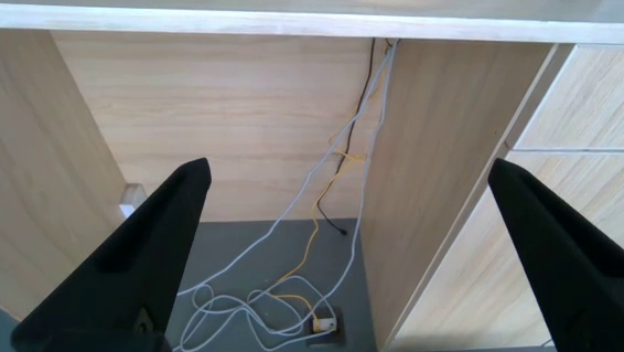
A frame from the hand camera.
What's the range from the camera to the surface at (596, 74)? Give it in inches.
Close to 13 in.
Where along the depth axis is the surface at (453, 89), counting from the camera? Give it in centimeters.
The camera is 57 cm from the surface at (453, 89).
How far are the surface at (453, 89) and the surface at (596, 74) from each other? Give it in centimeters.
roughly 25 cm
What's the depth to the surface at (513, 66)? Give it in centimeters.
Roughly 40 cm.
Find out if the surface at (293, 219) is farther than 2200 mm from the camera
no
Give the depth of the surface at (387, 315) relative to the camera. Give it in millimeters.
The camera is 952 mm from the surface at (387, 315).
